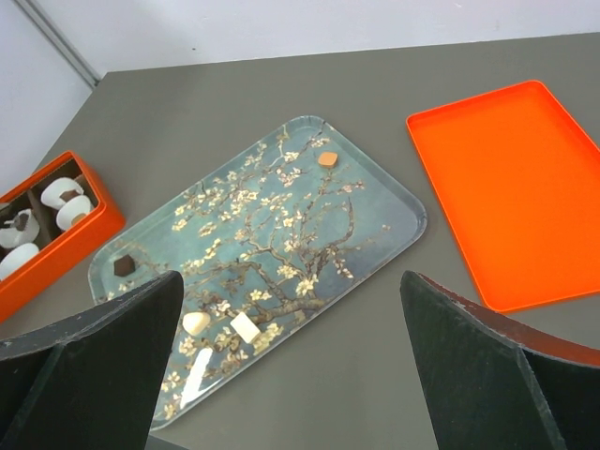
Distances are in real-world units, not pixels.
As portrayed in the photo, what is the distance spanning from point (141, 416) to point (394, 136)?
53.6 centimetres

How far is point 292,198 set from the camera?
1.807 ft

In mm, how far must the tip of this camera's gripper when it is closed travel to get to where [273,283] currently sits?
340

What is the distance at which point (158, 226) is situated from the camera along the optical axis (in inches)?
23.42

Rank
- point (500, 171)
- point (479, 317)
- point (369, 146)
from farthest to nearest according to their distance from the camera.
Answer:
point (369, 146) → point (500, 171) → point (479, 317)

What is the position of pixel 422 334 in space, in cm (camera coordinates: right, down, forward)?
(4.2, 3.6, 12.5)

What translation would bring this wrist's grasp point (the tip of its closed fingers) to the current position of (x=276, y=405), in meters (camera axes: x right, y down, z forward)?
(-0.023, 0.178, 0.260)

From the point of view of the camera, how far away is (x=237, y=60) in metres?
0.800

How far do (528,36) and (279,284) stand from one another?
579 mm

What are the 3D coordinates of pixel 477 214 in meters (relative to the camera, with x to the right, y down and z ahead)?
(0.226, -0.018, 0.464)

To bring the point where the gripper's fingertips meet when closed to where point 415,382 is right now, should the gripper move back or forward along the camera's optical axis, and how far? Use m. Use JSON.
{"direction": "forward", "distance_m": 0.235}

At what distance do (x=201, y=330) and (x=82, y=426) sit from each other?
0.413 m

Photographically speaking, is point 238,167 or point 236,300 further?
point 238,167

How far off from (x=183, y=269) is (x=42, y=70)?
2.247 feet

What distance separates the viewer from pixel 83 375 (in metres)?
0.080

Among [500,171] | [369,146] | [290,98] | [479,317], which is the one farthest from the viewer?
[290,98]

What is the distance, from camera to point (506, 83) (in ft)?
1.853

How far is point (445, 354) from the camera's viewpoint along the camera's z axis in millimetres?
105

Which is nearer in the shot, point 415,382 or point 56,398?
point 56,398

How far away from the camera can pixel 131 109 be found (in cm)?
81.2

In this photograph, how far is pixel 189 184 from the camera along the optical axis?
63.3 centimetres

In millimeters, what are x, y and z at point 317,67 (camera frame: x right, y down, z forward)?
(34, -314, 712)

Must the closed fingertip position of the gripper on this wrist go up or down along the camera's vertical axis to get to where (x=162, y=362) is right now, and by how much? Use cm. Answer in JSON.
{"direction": "down", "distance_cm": 2.6}

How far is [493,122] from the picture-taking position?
53.2 centimetres

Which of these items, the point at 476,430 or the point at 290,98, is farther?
the point at 290,98

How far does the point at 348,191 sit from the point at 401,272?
14.4cm

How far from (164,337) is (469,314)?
0.099 meters
